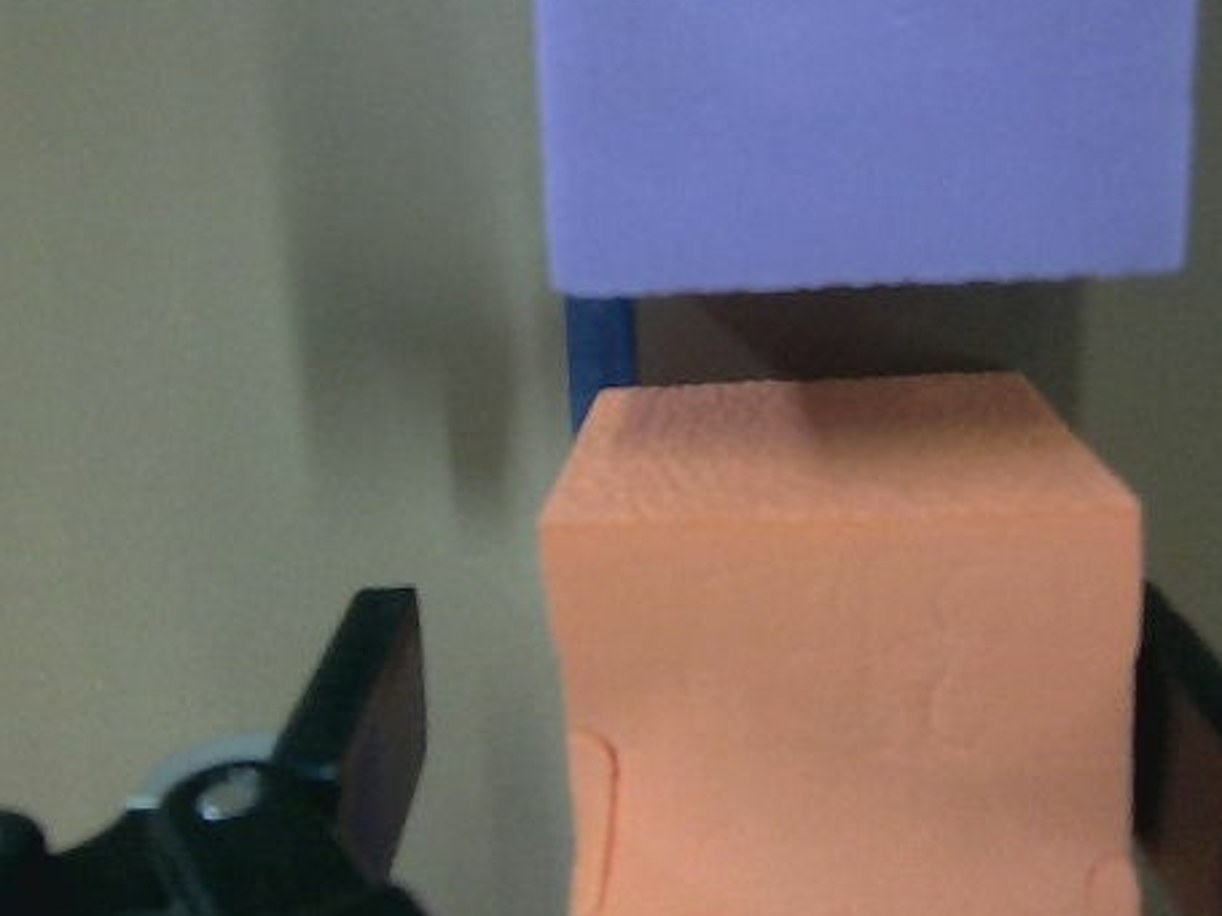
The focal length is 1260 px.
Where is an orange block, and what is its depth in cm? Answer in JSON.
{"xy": [847, 608], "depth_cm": 12.6}
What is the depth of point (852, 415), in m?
0.161
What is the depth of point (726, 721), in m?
0.129
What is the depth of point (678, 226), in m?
0.117
